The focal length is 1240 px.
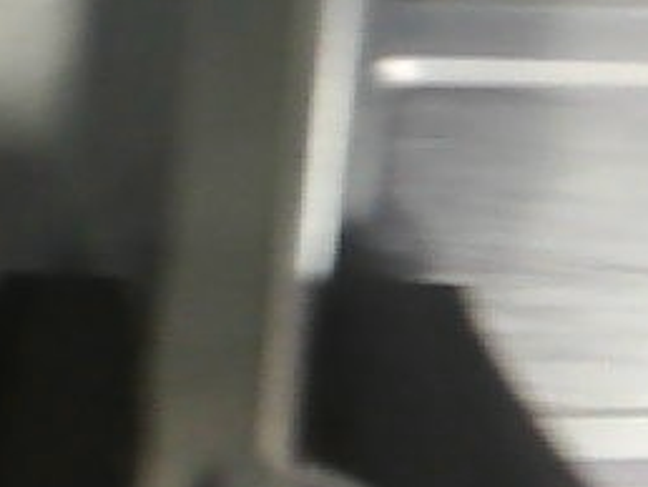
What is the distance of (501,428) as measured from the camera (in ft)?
0.30

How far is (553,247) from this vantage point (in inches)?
5.35

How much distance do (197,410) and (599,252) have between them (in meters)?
0.05

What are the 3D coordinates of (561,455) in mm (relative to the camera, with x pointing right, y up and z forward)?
(17, -15, 92)

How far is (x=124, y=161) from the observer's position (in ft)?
0.39

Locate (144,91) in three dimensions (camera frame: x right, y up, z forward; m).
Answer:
(-0.017, 0.014, 0.117)

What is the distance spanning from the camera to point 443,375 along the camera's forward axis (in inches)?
3.87

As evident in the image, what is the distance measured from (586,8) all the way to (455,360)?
41 mm

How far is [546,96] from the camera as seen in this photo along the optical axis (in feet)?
0.41

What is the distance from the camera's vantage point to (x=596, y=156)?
0.13 meters

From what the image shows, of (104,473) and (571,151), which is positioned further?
(571,151)

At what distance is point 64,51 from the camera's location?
4.55 inches

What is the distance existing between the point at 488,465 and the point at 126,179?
0.161ft

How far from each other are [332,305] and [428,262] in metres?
0.02

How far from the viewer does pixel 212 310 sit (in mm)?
123

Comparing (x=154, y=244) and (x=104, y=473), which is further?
(x=154, y=244)

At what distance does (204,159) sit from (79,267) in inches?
0.67

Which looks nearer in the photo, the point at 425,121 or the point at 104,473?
the point at 104,473

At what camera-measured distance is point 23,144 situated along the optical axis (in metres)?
0.12

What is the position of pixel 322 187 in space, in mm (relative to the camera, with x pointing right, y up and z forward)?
(0, 5, 120)

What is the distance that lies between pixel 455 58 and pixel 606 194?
0.02 metres
